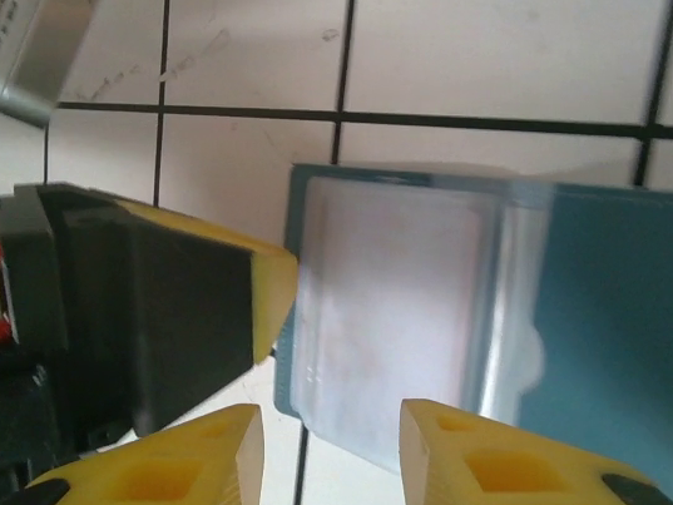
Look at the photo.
Prompt: If I'm looking through this camera, how far away is pixel (267, 336), in cm? Format: JSON
Response: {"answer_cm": 14.6}

Prompt: For this image, determine the depth of pixel (138, 320). I need it in cm. Format: JSON
Response: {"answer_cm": 12.2}

Prompt: Say which is more distant from the camera: pixel (629, 451) or pixel (262, 493). Format: JSON
Response: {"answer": "pixel (262, 493)"}

Prompt: Need depth of pixel (62, 18) from the camera. I need it in cm. Format: JSON
Response: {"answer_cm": 9.6}

Prompt: How far back from the lens is pixel (325, 80), in cm? Format: JSON
Response: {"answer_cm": 18.8}

